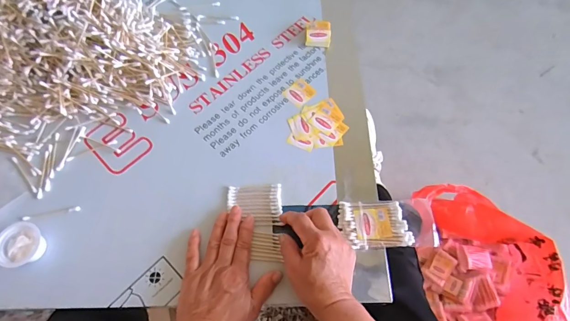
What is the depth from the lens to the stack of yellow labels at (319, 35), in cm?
60.1
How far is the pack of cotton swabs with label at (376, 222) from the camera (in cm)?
45.9
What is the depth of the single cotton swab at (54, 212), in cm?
47.5
